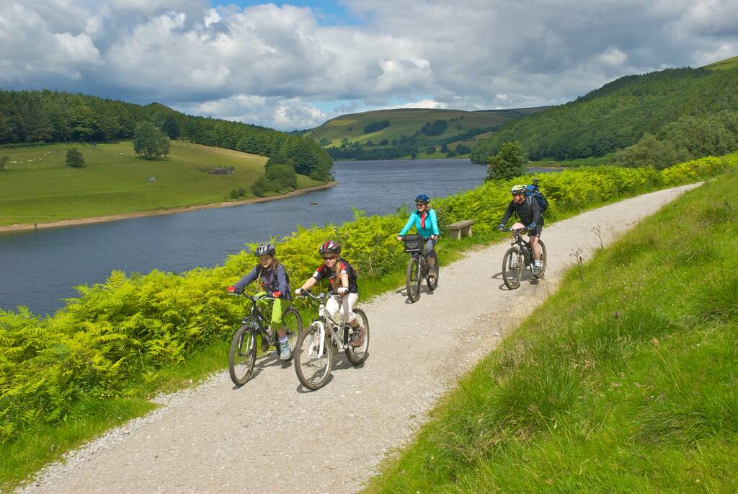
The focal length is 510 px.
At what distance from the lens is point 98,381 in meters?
7.25

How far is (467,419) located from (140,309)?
590cm

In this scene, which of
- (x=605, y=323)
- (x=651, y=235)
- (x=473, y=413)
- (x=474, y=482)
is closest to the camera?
(x=474, y=482)

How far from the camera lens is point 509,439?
417cm

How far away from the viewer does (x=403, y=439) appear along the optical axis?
556 cm

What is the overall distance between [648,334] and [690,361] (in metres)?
1.05

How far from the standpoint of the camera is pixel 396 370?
7.48 meters

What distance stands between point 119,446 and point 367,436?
2.95 m

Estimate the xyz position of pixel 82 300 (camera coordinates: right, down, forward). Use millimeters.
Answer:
(-4548, 847, 8133)

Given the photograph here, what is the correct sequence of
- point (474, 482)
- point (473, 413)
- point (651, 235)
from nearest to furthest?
point (474, 482)
point (473, 413)
point (651, 235)

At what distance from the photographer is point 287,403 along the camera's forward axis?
263 inches

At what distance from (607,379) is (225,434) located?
4202 mm

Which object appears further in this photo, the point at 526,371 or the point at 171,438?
the point at 171,438

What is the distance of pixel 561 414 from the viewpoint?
4.25 meters

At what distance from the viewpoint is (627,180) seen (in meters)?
28.5

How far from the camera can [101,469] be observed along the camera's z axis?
5516 millimetres

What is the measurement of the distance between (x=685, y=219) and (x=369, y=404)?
8.48m

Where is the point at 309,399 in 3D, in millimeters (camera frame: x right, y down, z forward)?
(-782, 2009, 6734)

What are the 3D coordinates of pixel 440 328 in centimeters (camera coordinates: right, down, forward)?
(129, 146, 920)

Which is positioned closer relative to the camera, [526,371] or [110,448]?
[526,371]

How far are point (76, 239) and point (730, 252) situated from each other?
262ft

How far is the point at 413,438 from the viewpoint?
5.54 meters

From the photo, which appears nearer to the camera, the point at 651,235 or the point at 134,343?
the point at 134,343
